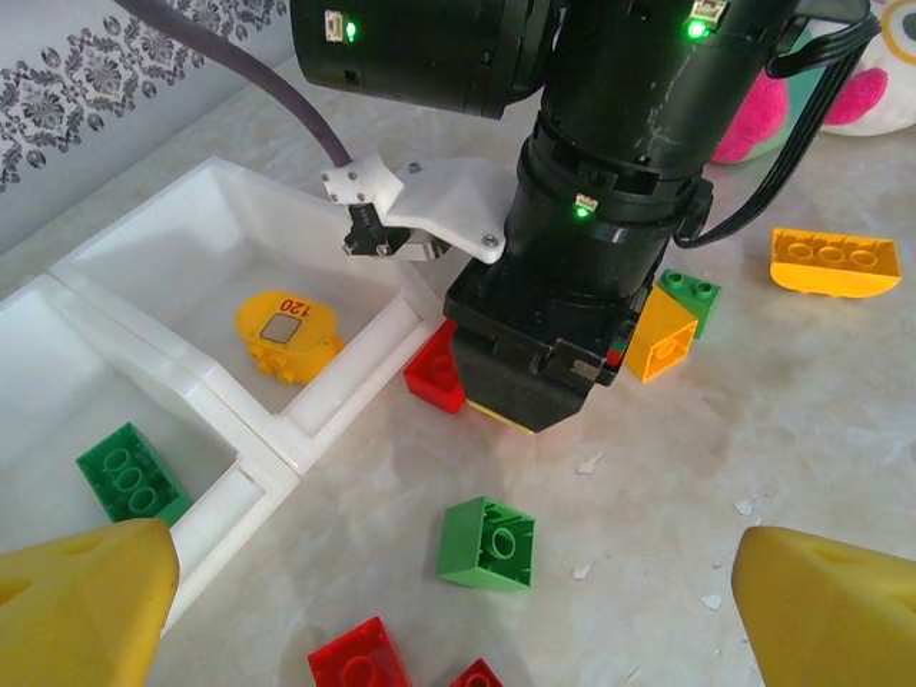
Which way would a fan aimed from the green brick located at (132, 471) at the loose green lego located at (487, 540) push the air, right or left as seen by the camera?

right

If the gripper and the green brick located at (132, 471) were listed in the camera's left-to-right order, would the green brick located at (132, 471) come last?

no

